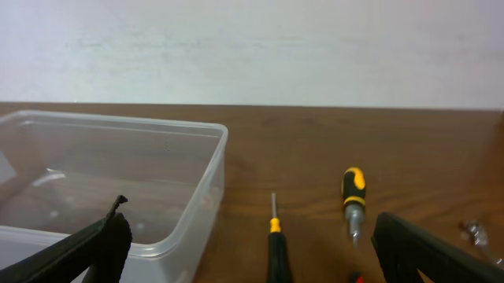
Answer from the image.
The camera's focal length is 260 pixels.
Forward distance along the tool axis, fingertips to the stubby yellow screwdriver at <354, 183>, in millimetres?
approx. 208 millimetres
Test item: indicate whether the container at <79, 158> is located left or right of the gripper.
left
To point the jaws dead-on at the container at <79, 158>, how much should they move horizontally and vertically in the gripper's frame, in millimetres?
245 millimetres to the left / 103 millimetres down
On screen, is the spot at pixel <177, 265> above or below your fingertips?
below
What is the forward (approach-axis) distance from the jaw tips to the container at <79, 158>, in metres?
approx. 0.246 metres
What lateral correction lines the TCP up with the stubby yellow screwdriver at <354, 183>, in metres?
0.135 metres to the right
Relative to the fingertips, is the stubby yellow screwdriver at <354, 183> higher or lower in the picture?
higher
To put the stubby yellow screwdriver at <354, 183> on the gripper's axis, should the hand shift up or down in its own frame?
down
